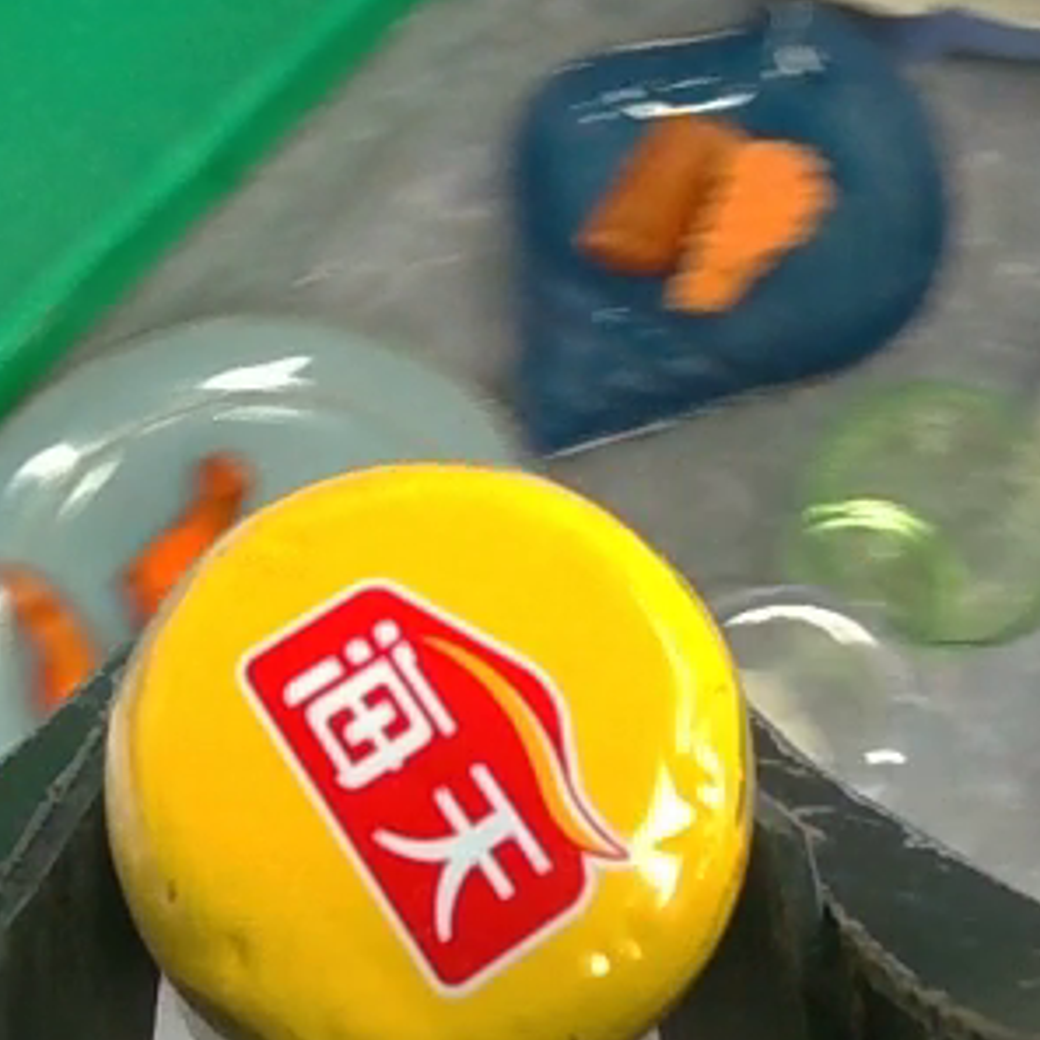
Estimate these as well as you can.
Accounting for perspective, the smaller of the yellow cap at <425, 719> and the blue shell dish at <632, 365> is the yellow cap.
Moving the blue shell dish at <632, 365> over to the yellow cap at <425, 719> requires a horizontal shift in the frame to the left.
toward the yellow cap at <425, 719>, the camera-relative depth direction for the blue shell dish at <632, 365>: closer
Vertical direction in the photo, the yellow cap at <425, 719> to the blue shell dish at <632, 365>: up.
